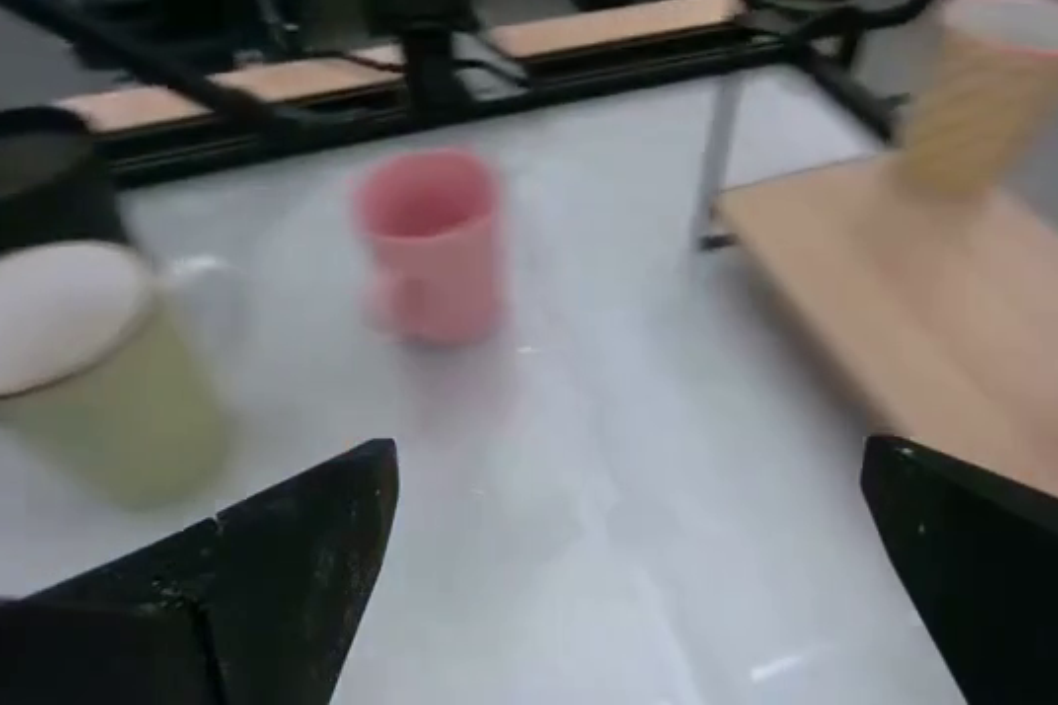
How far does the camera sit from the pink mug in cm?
about 34.0 cm
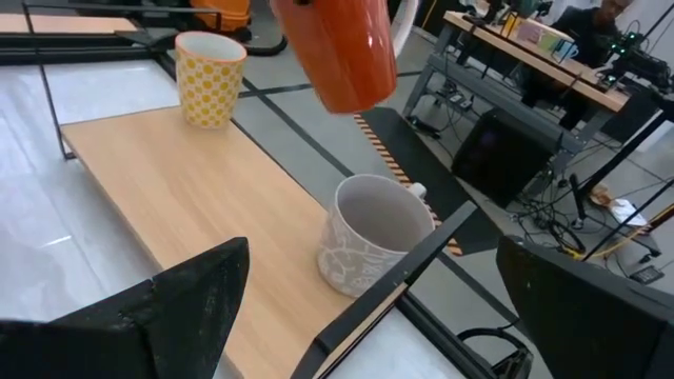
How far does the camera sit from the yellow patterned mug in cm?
about 39.8 cm
